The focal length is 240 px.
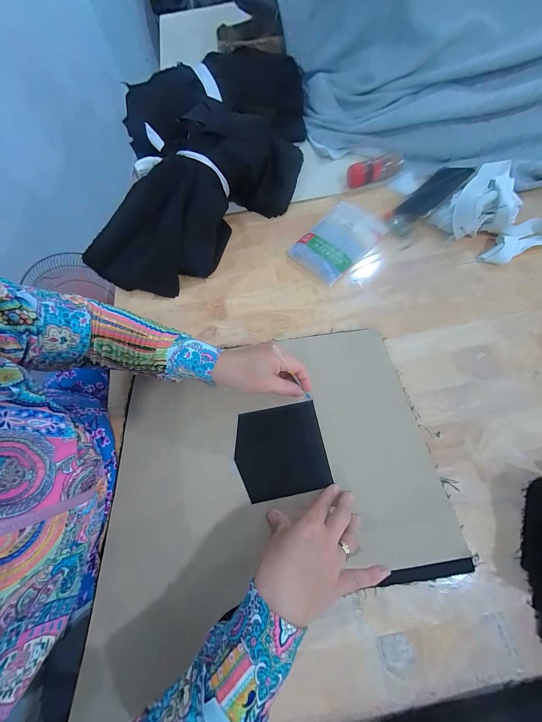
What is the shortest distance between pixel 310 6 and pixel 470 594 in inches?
46.29

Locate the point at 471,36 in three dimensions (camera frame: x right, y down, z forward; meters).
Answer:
(0.364, -0.590, 0.444)

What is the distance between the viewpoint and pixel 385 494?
0.313 m

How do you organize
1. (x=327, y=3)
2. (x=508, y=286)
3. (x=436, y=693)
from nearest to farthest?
(x=436, y=693) < (x=508, y=286) < (x=327, y=3)

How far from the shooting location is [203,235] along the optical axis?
17.73 inches

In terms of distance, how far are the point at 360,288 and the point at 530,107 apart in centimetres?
47.5

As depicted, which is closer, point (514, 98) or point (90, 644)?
point (90, 644)

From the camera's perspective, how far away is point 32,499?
194mm

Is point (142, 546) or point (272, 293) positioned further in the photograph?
point (272, 293)

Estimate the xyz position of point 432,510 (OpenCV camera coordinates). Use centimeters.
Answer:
(19.9, 18.4, 30.1)

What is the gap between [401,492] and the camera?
0.312m

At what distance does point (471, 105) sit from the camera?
0.456 metres

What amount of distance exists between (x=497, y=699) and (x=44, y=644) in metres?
0.430

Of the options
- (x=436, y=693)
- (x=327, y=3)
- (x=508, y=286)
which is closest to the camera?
(x=436, y=693)

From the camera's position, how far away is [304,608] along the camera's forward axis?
0.671 feet

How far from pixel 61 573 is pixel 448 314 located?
1.872ft

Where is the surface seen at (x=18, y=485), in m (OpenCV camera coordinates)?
(-0.199, 0.098, 0.193)

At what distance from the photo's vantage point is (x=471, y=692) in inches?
9.91

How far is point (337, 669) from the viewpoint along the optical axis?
0.262 m

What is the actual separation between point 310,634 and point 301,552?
13.4cm

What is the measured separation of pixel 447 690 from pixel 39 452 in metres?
0.467

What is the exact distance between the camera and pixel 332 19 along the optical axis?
56.6cm

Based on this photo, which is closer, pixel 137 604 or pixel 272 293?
pixel 137 604
